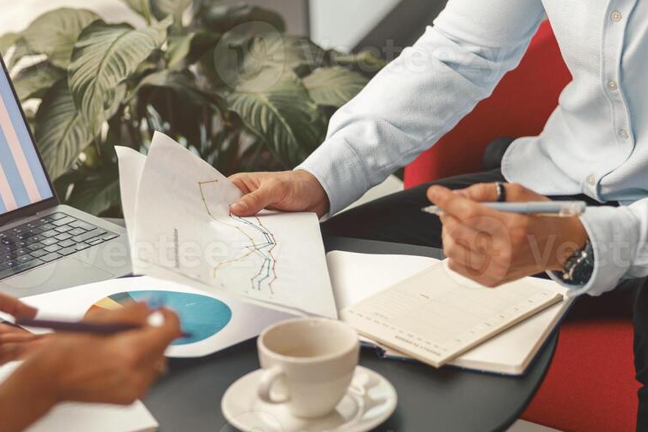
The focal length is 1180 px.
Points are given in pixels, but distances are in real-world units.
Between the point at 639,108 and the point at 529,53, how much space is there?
0.34 m

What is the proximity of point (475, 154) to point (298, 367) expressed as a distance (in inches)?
41.1

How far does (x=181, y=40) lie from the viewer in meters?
2.31

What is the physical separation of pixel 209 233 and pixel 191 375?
0.71 ft

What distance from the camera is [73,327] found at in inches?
41.6

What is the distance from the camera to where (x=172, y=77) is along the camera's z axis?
224 cm

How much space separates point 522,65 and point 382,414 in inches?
42.1

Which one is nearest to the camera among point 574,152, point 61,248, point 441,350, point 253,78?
point 441,350

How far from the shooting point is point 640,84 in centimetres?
171

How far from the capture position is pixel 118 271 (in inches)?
56.7

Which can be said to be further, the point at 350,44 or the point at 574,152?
the point at 350,44

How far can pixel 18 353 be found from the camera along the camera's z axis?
1181 mm

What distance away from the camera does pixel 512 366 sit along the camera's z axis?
1.18 meters

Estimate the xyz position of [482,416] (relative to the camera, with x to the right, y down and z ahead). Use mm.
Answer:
(152, 192, 1122)

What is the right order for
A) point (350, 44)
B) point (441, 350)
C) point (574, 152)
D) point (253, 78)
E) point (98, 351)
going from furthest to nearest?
1. point (350, 44)
2. point (253, 78)
3. point (574, 152)
4. point (441, 350)
5. point (98, 351)

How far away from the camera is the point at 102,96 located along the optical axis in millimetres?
2121

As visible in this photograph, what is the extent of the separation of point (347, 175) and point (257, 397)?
1.94ft

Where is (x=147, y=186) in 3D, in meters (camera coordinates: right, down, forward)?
(-0.20, -0.03, 1.37)

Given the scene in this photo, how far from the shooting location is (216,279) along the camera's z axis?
124 cm

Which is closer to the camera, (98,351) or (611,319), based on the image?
(98,351)

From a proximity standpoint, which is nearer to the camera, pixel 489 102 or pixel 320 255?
pixel 320 255

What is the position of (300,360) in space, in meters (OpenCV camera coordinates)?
(-0.02, 0.13, 1.06)

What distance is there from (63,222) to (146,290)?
285mm
